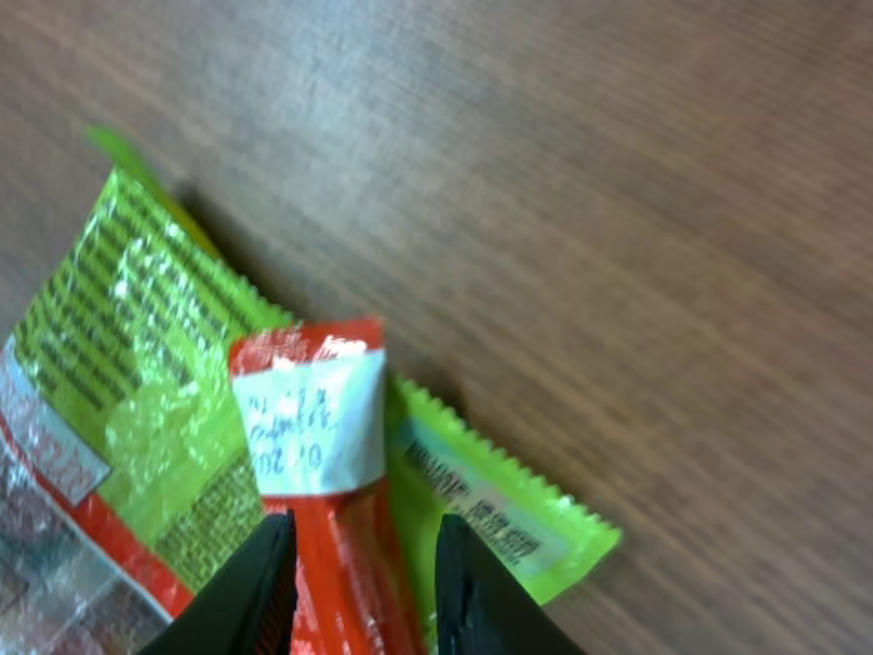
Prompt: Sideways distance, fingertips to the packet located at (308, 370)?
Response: 0.4 in left

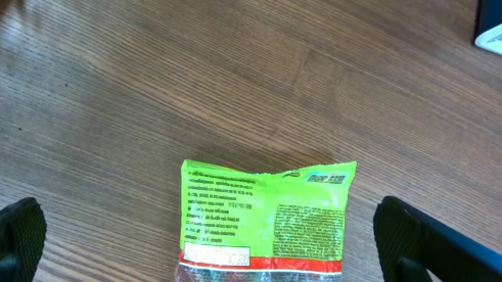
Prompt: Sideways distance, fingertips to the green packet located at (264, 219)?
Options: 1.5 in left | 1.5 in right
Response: 1.5 in right

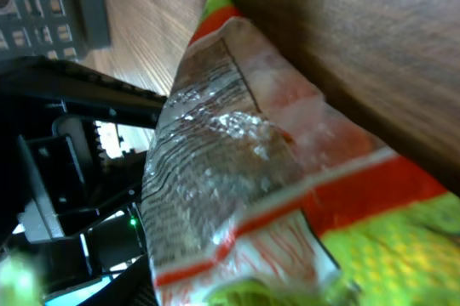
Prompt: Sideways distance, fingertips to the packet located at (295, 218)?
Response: 0.5 in right

